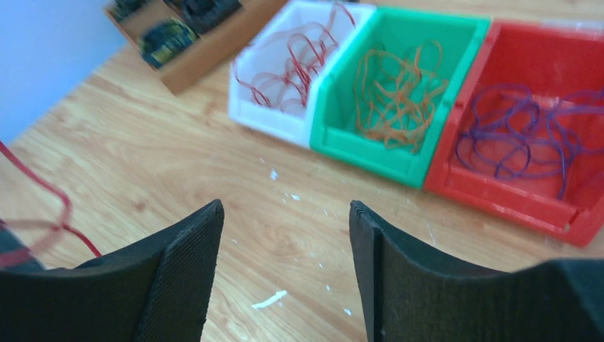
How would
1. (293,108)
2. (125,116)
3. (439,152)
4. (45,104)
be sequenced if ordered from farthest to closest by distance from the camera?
1. (45,104)
2. (125,116)
3. (293,108)
4. (439,152)

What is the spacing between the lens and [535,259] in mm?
250

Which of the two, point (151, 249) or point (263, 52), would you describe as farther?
point (263, 52)

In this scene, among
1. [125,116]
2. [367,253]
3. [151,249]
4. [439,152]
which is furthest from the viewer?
[125,116]

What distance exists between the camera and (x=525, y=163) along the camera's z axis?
0.958ft

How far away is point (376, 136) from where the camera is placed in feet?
1.128

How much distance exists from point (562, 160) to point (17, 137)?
0.778 m

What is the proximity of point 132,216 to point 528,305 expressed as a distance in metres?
0.410

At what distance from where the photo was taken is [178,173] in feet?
1.295

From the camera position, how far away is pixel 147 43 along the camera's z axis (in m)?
0.471

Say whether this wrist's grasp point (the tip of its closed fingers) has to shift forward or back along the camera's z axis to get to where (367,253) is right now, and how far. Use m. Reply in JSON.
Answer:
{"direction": "back", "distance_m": 0.039}

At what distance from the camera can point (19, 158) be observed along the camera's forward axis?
0.493 metres

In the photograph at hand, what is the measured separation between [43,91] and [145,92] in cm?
23.2

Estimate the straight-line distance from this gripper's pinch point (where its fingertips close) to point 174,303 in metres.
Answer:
0.070

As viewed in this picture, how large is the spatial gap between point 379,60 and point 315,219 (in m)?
0.210

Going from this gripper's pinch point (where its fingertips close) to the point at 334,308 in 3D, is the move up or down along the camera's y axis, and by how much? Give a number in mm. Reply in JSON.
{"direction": "down", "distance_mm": 101}

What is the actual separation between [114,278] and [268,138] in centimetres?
33.5

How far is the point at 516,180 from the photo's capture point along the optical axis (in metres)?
0.285

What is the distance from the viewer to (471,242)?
10.56 inches

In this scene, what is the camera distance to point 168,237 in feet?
0.316

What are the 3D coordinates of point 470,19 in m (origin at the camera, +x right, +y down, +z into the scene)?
(0.174, -0.152, 0.308)

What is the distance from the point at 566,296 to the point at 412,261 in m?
0.042

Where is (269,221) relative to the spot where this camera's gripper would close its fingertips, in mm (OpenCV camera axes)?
(-26, 36, 177)

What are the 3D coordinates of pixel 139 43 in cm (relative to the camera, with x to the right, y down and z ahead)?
(-24.2, -19.1, 46.1)

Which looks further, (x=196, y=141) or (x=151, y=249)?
(x=196, y=141)

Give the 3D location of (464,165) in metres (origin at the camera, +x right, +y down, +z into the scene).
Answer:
(0.166, -0.004, 0.305)

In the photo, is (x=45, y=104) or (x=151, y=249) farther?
(x=45, y=104)
